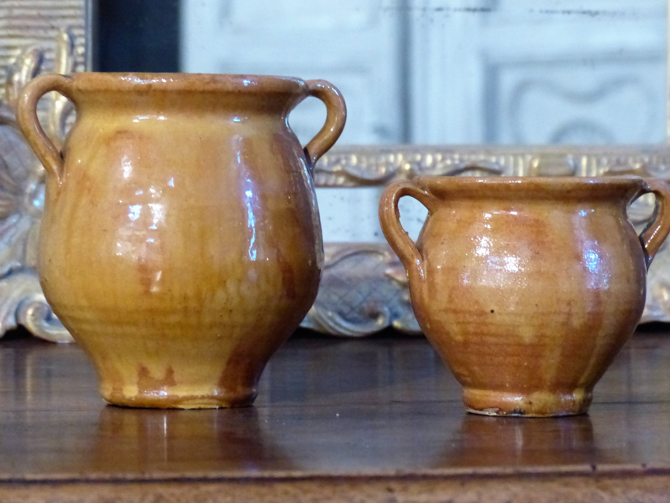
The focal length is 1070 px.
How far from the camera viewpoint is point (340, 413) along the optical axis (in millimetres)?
543

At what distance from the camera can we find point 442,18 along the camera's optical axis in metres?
0.94

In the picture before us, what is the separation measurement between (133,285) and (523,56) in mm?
522

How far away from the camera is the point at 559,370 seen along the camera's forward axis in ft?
1.74

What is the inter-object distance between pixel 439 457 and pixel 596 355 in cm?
14

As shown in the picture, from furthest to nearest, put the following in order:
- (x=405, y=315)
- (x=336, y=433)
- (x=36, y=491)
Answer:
(x=405, y=315) > (x=336, y=433) > (x=36, y=491)

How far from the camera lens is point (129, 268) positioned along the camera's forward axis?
1.77ft

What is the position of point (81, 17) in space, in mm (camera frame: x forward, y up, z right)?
(929, 202, -220)

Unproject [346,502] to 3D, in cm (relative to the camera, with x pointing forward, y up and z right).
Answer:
(38, -9, 0)

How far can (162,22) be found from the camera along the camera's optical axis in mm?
934

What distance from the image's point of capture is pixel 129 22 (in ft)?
3.07

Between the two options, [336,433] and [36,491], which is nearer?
[36,491]

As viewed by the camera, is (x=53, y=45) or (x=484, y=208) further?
(x=53, y=45)

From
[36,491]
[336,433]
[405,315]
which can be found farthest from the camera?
[405,315]

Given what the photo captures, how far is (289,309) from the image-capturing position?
570 mm

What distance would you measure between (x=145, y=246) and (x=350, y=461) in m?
0.18

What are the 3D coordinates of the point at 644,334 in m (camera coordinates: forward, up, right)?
(0.94, -0.07, 0.27)

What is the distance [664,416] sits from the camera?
522 mm

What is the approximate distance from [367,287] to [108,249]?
0.41 metres

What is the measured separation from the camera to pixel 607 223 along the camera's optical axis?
53 cm

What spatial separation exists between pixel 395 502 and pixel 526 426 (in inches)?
5.6

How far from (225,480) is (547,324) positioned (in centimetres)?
20
